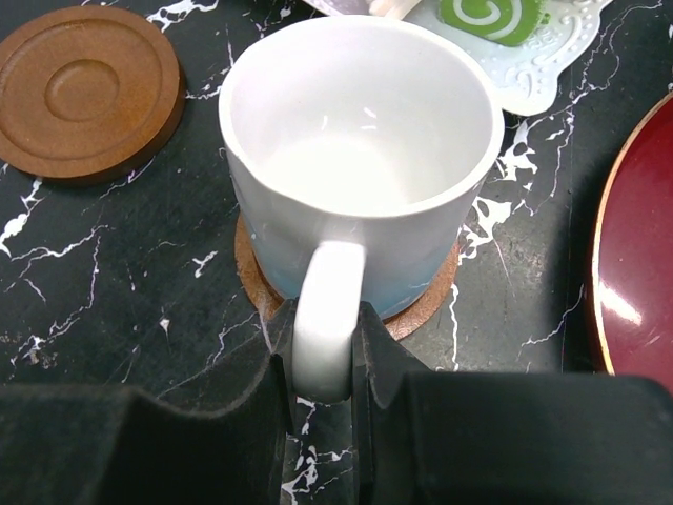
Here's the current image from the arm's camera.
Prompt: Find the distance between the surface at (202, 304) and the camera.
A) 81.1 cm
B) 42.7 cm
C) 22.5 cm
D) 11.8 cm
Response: C) 22.5 cm

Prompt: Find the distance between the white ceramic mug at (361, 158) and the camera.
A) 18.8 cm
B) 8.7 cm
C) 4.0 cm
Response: A) 18.8 cm

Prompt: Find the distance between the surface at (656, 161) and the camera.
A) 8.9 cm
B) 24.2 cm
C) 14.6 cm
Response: B) 24.2 cm

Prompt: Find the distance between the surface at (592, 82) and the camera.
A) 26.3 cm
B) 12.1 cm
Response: A) 26.3 cm

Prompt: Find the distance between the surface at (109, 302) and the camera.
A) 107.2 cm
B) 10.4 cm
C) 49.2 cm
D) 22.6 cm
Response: D) 22.6 cm

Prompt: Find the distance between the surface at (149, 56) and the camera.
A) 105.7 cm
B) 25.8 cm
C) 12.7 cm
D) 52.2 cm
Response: B) 25.8 cm

